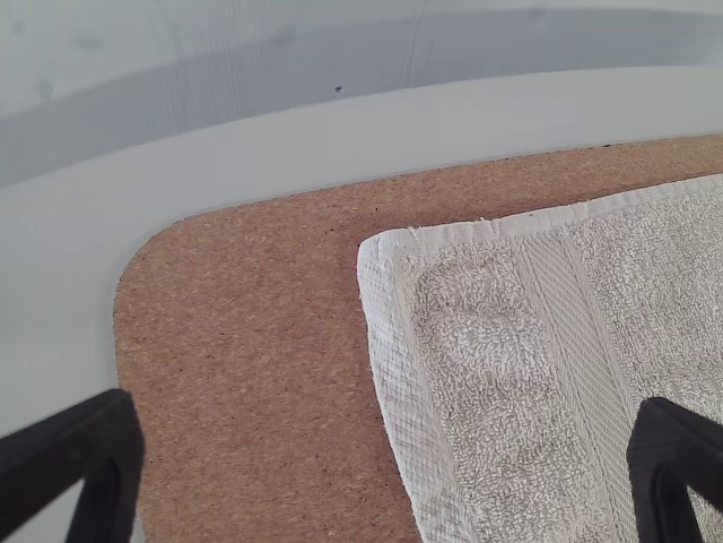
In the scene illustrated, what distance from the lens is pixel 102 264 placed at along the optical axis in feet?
0.745

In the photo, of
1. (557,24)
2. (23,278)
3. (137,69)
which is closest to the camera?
(23,278)

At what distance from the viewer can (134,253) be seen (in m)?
0.228

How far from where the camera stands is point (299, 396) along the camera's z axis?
0.687 ft

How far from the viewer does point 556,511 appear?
0.196m

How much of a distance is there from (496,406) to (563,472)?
1.34 inches

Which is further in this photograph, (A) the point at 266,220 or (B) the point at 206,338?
(A) the point at 266,220

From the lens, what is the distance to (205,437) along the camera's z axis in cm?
20.1

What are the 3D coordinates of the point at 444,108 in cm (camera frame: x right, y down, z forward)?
(2.4, -7.7, 26.8)

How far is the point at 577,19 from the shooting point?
0.598 m

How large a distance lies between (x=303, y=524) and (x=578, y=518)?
9.5cm

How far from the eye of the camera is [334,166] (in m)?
0.251

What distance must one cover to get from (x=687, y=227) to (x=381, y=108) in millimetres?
147

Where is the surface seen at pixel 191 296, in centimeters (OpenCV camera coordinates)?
(-7.4, 0.5, 22.2)

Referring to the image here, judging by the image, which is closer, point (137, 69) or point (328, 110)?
point (328, 110)

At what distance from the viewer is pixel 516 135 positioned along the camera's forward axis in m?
0.264

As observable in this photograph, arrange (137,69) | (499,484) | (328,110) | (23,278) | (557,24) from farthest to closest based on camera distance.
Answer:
(557,24), (137,69), (328,110), (23,278), (499,484)

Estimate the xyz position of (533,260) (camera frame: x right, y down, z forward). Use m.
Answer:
(0.055, -0.008, 0.235)

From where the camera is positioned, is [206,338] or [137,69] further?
[137,69]

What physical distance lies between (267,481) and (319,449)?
0.069 ft

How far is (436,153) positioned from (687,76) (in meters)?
0.165

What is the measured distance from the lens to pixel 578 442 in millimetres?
207
